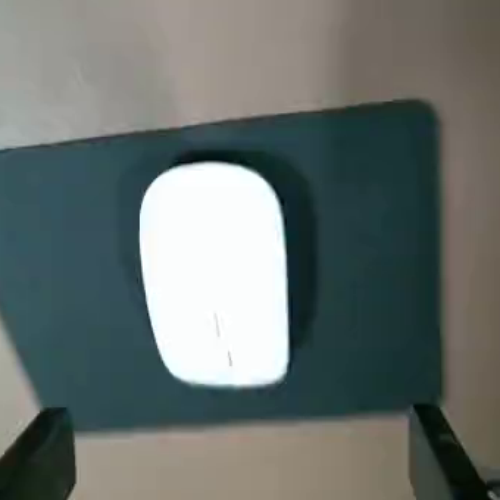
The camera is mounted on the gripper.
(1) alignment move for the mouse in cm? Reply in plain English.
Solution: Roughly 1.7 cm left and 2.0 cm up.
(2) how far in front of the tool tip is the mouse, along the approach
Give it in cm. Reply in plain English.
Solution: About 8.6 cm along the axis.
